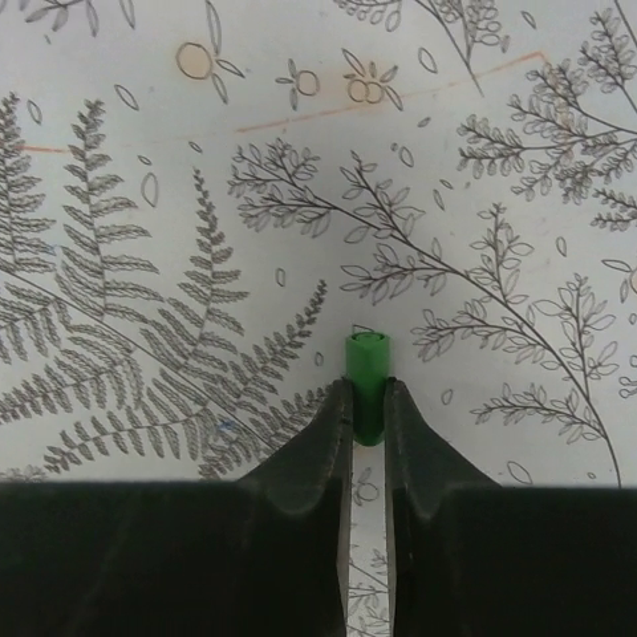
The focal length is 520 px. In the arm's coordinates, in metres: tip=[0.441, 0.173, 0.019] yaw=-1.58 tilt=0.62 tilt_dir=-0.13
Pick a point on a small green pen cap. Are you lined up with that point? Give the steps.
Small green pen cap: at (368, 348)
Spot straight below the gripper: (371, 391)
Gap right in the picture: about 0.000 m
Gap up in the picture: about 0.014 m
Picture right, in the arm's axes = (cos(yaw), sin(yaw)) = (cos(-1.58), sin(-1.58)) = (-0.009, -1.000)
Picture up, in the arm's axes = (-sin(yaw), cos(yaw)) = (1.000, -0.009)
Move = gap right * picture right + gap up * picture up = 0.000 * (-0.009, -1.000) + 0.014 * (1.000, -0.009) = (0.014, 0.000) m
Target = tip + move = (0.441, 0.173) + (0.014, 0.000) = (0.455, 0.173) m
Distance to move = sqrt(0.014^2 + 0.000^2) = 0.014 m
Lined up (within 0.02 m)? 0.014 < 0.02, so yes
